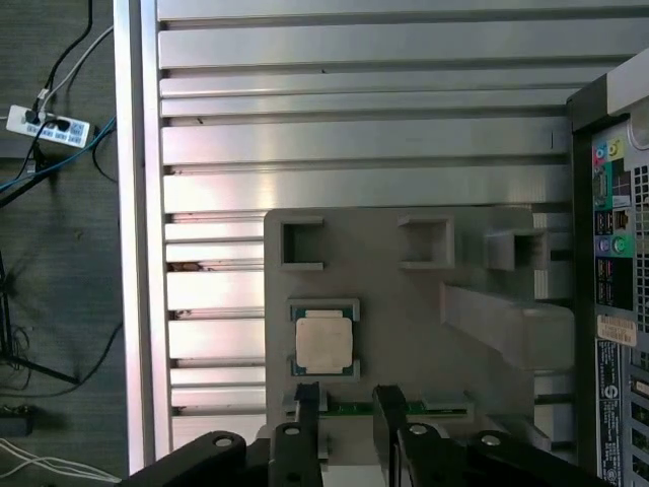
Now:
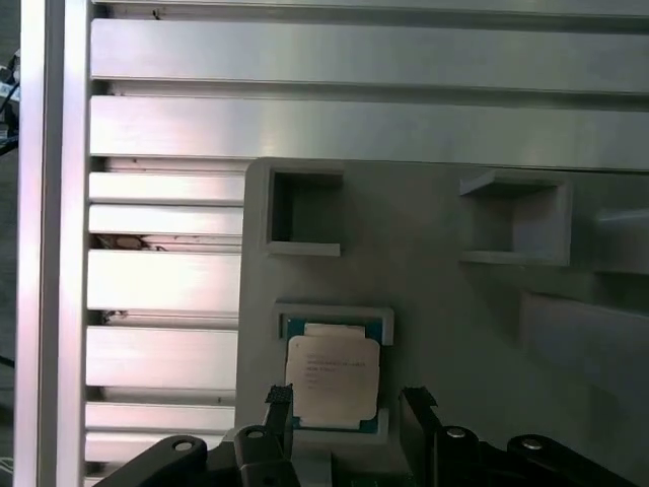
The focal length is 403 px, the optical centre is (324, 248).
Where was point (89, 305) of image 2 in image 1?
[169, 308]
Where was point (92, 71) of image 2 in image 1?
[163, 160]
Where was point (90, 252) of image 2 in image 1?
[168, 274]
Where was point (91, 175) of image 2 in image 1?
[166, 225]
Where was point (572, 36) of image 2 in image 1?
[464, 119]
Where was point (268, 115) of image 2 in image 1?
[274, 181]
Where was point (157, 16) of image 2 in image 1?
[201, 123]
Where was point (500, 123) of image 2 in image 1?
[421, 177]
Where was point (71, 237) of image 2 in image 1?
[155, 266]
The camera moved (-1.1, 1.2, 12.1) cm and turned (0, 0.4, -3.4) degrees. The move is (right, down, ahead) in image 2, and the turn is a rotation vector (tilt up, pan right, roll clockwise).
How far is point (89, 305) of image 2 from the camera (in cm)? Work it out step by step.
Match in image 1: (169, 308)
Lens distortion: small
Corrected for the turn = (169, 308) rotated by (0, -0.4, 3.4) degrees = (162, 299)
Shift in x = 162 − 89 = 73 px
Pixels from centre = 162 − 324 = -162 px
Depth = (focal length × move right − pixels from centre × move ahead) ÷ shift = (403 × (-1.1) − (-162) × 12.1) ÷ 73 = (-443.3 − (-1960.2)) ÷ 73 = 1516.9 ÷ 73 = 20.8 cm
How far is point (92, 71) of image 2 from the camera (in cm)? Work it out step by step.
Match in image 1: (163, 160)
Lens distortion: small
Corrected for the turn = (163, 160) rotated by (0, -0.4, 3.4) degrees = (165, 150)
Shift in y = 150 − 71 = 79 px
Pixels from centre = 150 − 248 = -98 px
Depth = (focal length × move down − pixels from centre × move ahead) ÷ shift = (403 × 1.2 − (-98) × 12.1) ÷ 79 = (483.6 − (-1185.8)) ÷ 79 = 1669.4 ÷ 79 = 21.1 cm
